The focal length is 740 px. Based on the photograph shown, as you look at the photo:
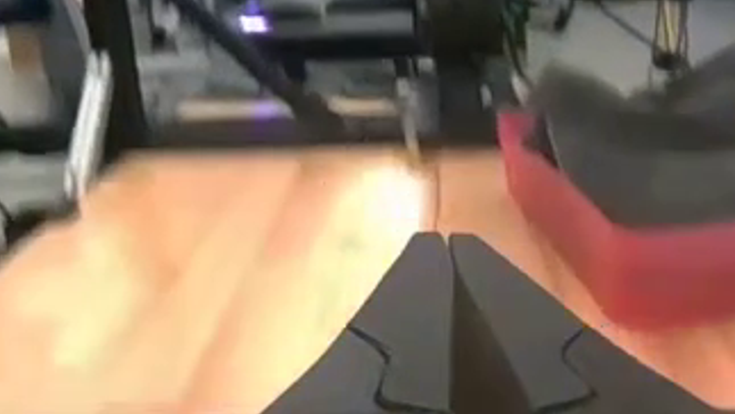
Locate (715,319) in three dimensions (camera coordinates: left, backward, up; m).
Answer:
(-0.208, -0.444, -0.067)

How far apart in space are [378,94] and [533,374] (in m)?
0.878

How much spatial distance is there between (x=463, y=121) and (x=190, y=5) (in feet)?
0.995

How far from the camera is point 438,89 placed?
762mm

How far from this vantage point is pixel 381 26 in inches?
43.71

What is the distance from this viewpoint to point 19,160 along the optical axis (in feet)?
2.703

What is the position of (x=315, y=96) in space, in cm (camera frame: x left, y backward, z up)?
(5.5, -77.6, 11.8)

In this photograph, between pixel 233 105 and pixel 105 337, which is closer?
pixel 105 337

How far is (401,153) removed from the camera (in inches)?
29.45

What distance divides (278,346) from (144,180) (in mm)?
338

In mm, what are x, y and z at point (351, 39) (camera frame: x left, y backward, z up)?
(24, -1108, 255)

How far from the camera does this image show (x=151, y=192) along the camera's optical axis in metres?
0.698

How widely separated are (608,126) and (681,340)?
141 millimetres

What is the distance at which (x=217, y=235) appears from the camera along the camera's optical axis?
23.53 inches

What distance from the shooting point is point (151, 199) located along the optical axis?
679 mm

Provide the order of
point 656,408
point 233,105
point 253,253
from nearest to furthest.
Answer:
1. point 656,408
2. point 253,253
3. point 233,105

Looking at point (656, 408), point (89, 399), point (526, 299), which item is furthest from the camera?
point (89, 399)

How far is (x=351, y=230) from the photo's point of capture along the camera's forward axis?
592 millimetres

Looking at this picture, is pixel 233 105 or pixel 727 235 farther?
pixel 233 105

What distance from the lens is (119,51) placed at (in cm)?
76.8

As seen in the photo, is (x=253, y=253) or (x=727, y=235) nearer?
(x=727, y=235)

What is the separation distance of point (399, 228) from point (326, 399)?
0.529 meters

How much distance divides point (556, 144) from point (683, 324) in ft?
0.459
